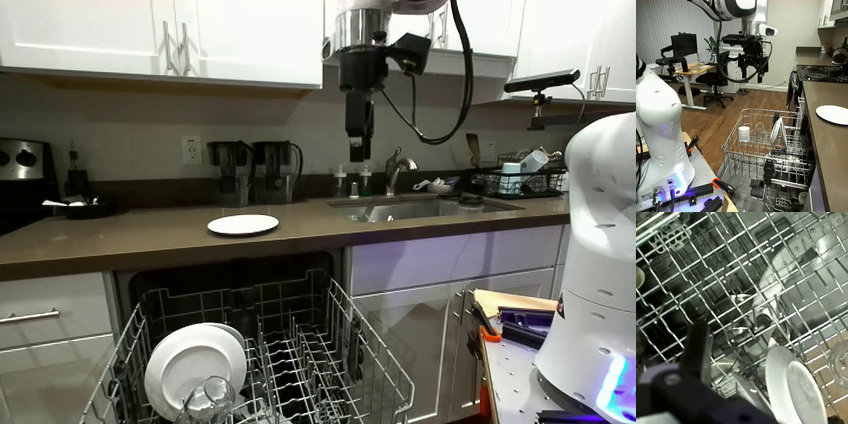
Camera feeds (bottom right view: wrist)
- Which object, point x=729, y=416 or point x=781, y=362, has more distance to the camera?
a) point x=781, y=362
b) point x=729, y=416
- a
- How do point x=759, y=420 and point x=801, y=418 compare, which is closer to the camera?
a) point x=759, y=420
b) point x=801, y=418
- a
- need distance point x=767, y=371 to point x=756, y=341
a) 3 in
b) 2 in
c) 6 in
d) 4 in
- d
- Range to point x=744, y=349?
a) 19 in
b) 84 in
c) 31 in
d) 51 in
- c
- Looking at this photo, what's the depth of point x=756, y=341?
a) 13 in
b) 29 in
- b
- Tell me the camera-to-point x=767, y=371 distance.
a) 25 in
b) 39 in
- a
